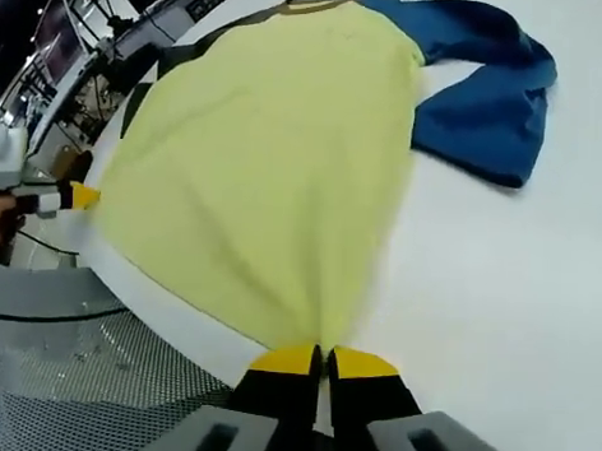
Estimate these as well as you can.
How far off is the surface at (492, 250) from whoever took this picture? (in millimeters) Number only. 115
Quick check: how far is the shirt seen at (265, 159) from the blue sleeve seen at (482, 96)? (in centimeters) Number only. 16.5
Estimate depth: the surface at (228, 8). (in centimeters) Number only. 46.5
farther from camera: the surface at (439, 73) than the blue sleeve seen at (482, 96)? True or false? true
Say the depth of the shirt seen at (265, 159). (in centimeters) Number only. 18.9
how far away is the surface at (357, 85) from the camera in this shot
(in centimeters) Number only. 18.9
